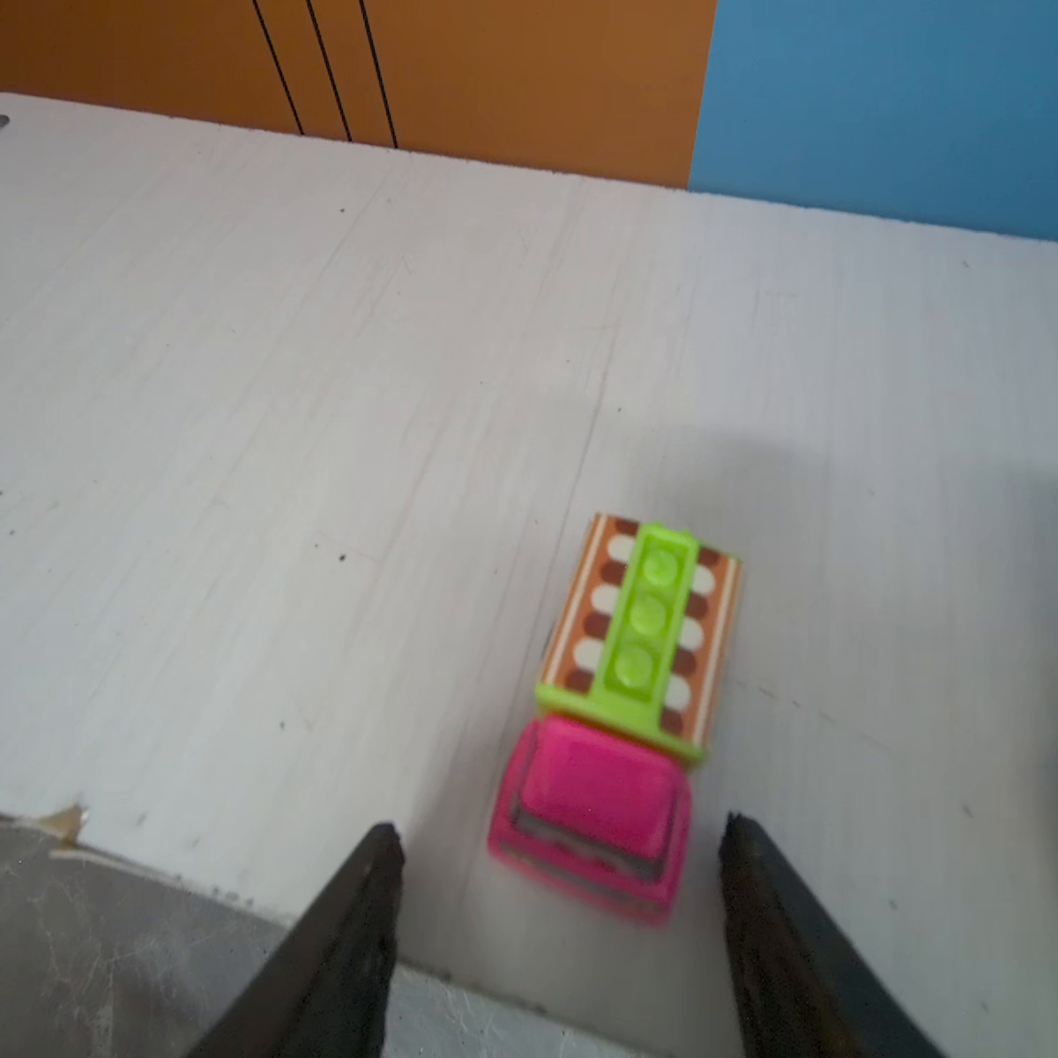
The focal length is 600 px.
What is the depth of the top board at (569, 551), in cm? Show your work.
Physical size ≈ 19.5 cm
Edge pixels: (506, 998), (622, 184)
Size in the image = √((622 − 506)² + (998 − 184)²) = 822 px
Depth = focal length × physical size / size in the image = 600 × 19.5 / 822 = 14.2 cm
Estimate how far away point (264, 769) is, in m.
0.11
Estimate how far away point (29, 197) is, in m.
0.20
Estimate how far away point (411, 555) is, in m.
0.13
